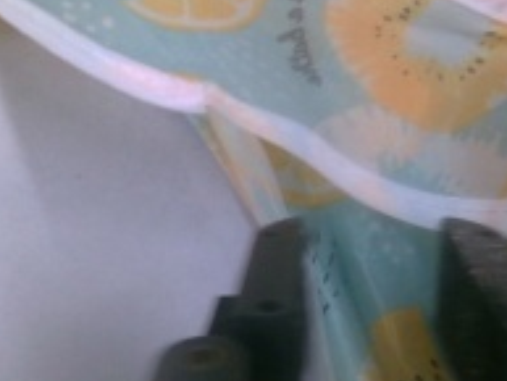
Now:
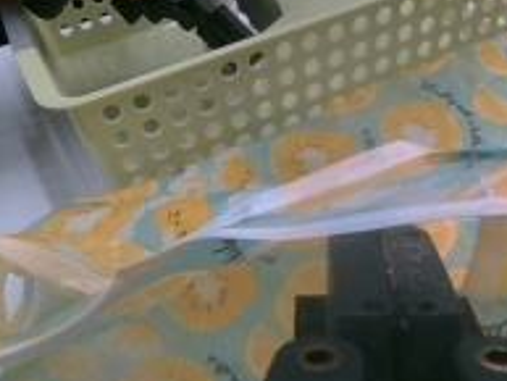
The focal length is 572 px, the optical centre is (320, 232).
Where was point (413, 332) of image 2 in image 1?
on the gripper
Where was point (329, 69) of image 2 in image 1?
out of view
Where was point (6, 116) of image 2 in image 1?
out of view
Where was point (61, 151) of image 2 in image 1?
out of view
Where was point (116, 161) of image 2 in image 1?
out of view
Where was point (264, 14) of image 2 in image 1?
out of view
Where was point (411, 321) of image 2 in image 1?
on the gripper
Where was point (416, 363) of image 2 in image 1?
on the gripper
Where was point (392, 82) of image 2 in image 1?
out of view
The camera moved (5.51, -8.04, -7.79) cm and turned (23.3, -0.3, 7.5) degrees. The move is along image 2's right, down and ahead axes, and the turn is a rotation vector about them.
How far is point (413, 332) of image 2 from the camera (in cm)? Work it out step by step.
Same point in image 1: it moves with the camera, so can't triangulate
Depth: about 8.1 cm
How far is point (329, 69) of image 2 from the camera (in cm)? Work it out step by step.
Same point in image 1: out of view, so can't triangulate
Depth: about 30.7 cm
